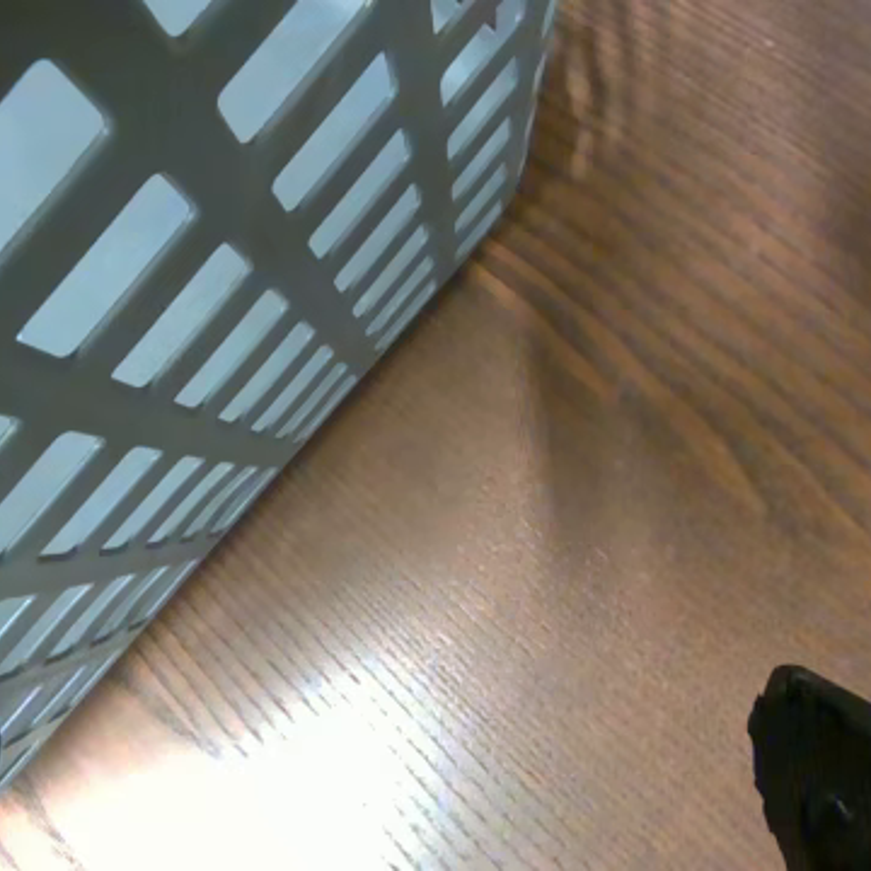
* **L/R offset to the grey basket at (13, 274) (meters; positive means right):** -0.036
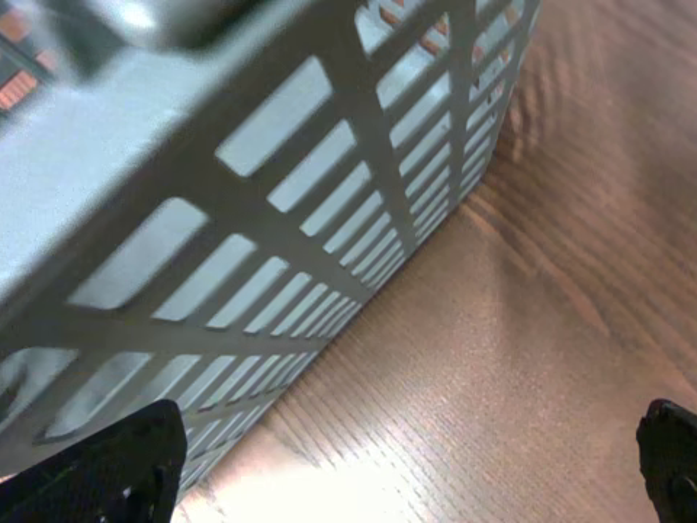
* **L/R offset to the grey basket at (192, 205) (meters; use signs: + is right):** -0.038
